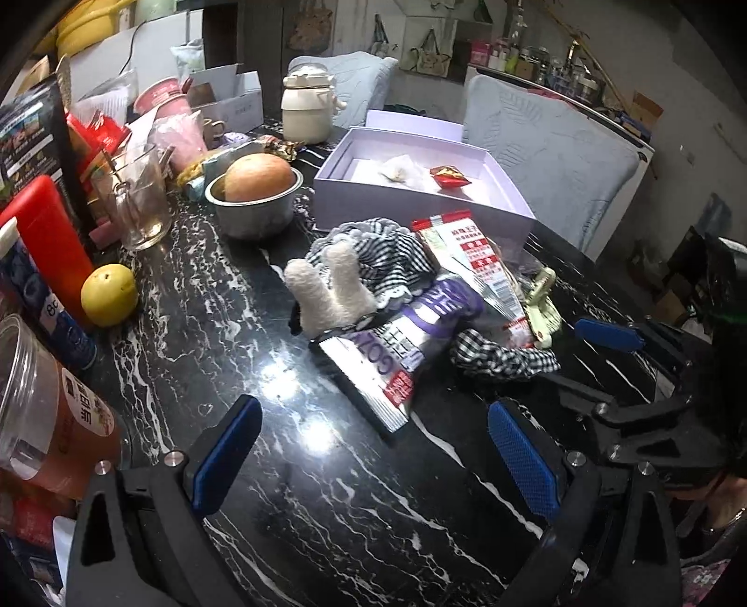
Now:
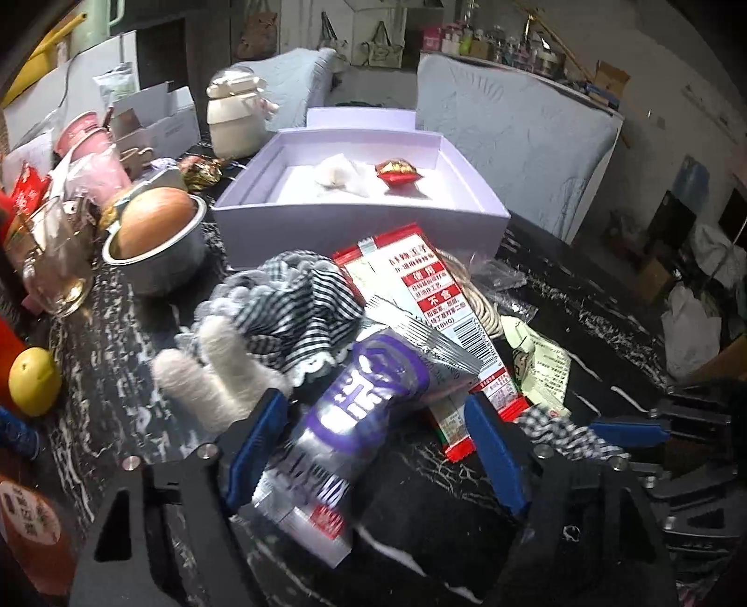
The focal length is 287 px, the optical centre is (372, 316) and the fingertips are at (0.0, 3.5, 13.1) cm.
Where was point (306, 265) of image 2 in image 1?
[394, 227]
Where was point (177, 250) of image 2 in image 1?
[280, 204]
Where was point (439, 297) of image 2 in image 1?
[484, 261]
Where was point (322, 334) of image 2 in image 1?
[402, 274]
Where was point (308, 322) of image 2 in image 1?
[393, 265]
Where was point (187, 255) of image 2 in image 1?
[284, 211]
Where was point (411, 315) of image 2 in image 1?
[466, 269]
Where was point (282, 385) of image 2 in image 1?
[373, 303]
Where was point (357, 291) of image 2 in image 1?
[428, 249]
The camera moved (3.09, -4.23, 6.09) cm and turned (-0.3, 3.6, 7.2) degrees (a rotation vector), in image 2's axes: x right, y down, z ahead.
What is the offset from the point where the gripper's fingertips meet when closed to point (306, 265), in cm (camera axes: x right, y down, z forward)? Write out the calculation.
In image 1: (394, 227)
Lens distortion: small
Without the rotation = (394, 227) rotated by (0.3, -3.6, -7.2) degrees = (365, 225)
Shift in x = 365 − 306 = 59 px
Pixels from centre = 365 − 372 = -7 px
Depth = (focal length × move right − pixels from centre × move ahead) / shift = (287 × 3.09 − (-7) × 6.09) / 59 = (886.83 − (-42.63)) / 59 = 929.46 / 59 = 15.8 cm
Right of the camera = (x − centre x) × depth / focal length = (306 − 372) × 15.8 / 287 = -3.6 cm
Down from the camera = (y − centre y) × depth / focal length = (265 − 316) × 15.8 / 287 = -2.8 cm
Offset = (right, down, depth) − fingertips = (-3.6, -2.8, 15.8) − (0.0, 3.5, 13.1) = (-3.6, -6.3, 2.7) cm
Would closing now pinch that exact spot? no
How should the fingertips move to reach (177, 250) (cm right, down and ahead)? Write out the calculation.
In image 1: (280, 204)
Lens distortion: too large to triangulate
Depth by eye ≈ 16.8 cm
Right of the camera ≈ -14.1 cm
Down from the camera ≈ -4.7 cm
Offset = (right, down, depth) − fingertips = (-14.1, -4.7, 16.8) − (0.0, 3.5, 13.1) = (-14.1, -8.2, 3.7) cm
Would closing now pinch that exact spot? no
